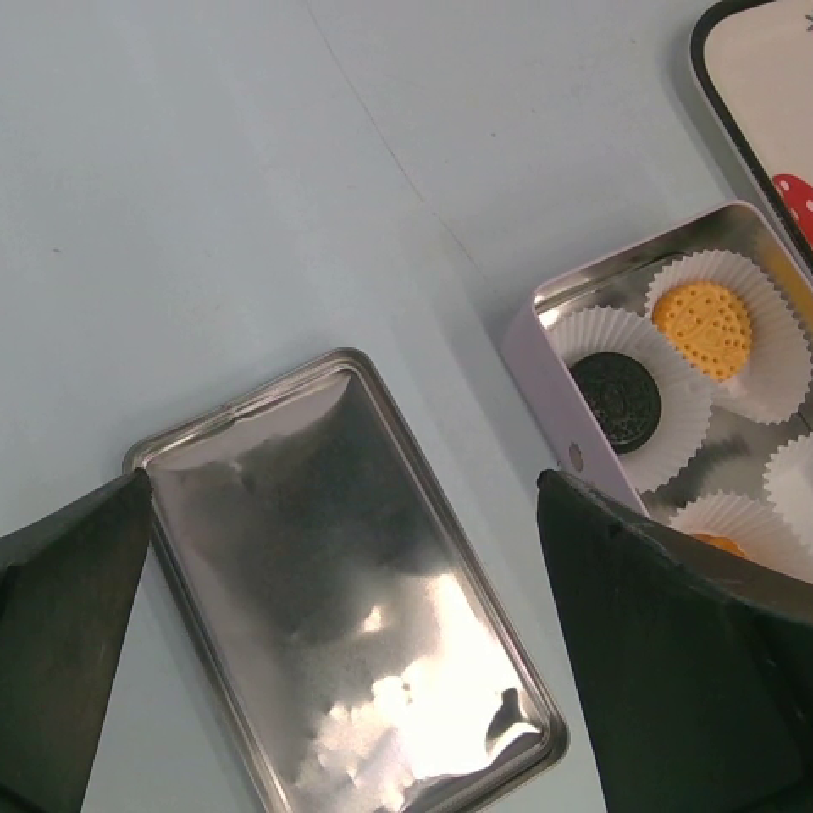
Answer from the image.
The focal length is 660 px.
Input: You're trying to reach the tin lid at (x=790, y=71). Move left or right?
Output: right
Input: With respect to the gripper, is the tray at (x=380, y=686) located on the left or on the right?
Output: right
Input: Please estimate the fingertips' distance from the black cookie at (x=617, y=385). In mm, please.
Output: around 192 mm
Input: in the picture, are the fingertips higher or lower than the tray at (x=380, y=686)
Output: higher
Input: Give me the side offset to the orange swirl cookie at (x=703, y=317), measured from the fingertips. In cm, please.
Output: right 16.3 cm
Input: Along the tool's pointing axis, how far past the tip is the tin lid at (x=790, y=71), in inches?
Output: around 11.3 in
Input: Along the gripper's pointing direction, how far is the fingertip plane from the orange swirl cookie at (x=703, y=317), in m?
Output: around 0.141 m
